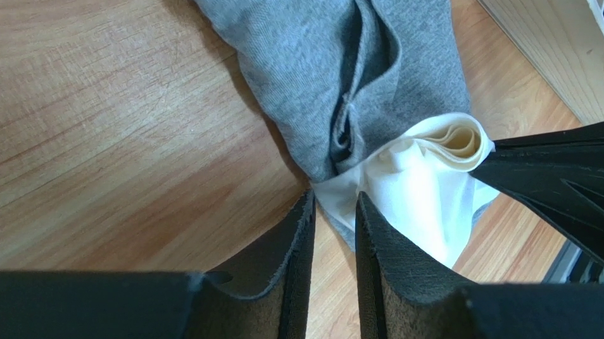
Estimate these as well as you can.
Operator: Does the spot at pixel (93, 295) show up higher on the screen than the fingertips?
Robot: No.
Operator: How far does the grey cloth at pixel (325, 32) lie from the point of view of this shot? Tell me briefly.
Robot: 0.129 m or so.
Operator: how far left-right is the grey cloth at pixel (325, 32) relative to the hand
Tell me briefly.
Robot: 0.003 m left, more or less.
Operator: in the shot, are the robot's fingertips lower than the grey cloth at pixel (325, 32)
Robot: Yes.
